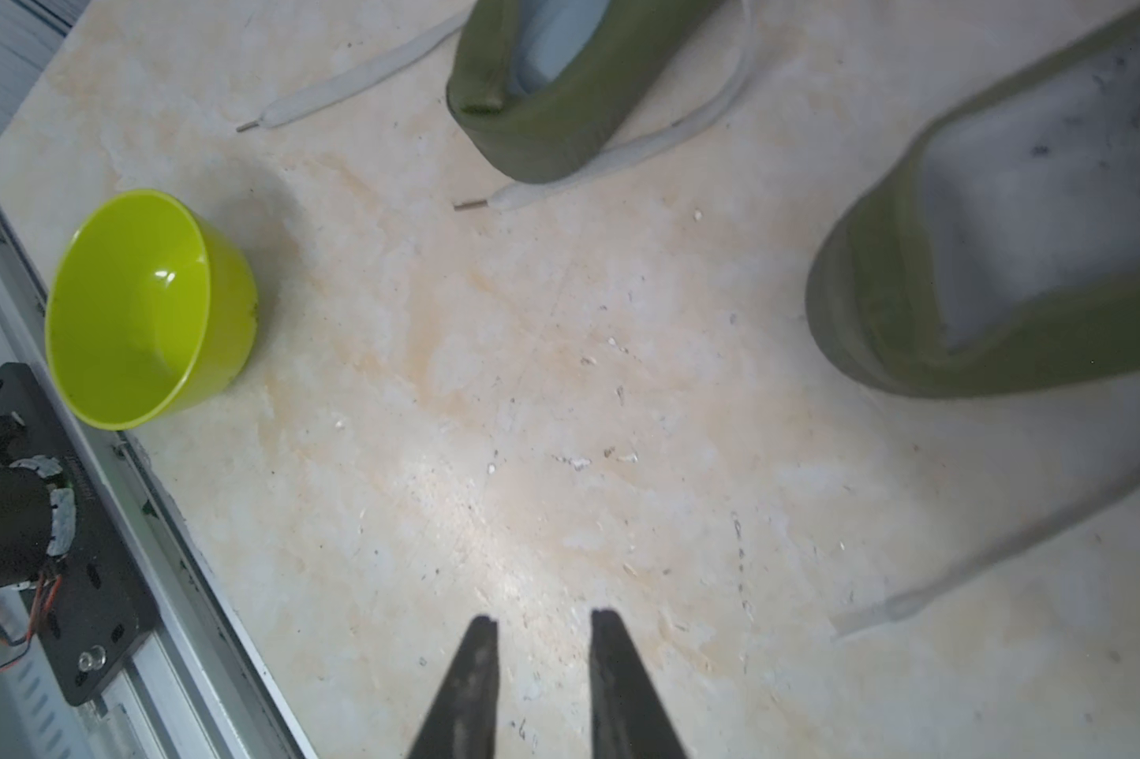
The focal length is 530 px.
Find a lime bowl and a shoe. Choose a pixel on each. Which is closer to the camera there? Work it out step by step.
Lime bowl: at (153, 296), depth ~ 30.8 cm
Shoe: at (1078, 237), depth ~ 18.0 cm
Comparison: 18.0 < 30.8
Closer: shoe
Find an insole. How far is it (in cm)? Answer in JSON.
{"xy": [1068, 181], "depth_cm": 18.1}
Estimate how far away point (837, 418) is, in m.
0.207
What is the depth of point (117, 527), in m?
0.309
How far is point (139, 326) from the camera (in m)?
0.306
